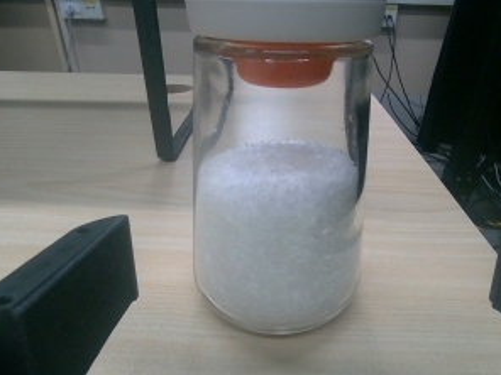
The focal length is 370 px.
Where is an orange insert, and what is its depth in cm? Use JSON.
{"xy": [286, 68], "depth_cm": 9.7}
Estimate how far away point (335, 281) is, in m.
0.13
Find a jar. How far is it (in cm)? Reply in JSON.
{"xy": [280, 186], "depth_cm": 11.2}
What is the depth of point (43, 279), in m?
0.06
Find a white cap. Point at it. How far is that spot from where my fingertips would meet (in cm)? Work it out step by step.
Where the fingertips would meet: pixel (306, 222), depth: about 11.2 cm
White cap: pixel (286, 17), depth: about 8.6 cm
Ahead = object depth - fingertip depth = 8.6 - 11.2 = -2.6 cm
Right of the fingertips: about -0.7 cm
Down from the fingertips: about -5.0 cm
Straight-line distance = sqrt(ahead^2 + right^2 + down^2) = sqrt((-2.6)^2 + (-0.7)^2 + (-5.0)^2) = 5.7 cm
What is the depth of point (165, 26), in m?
1.45
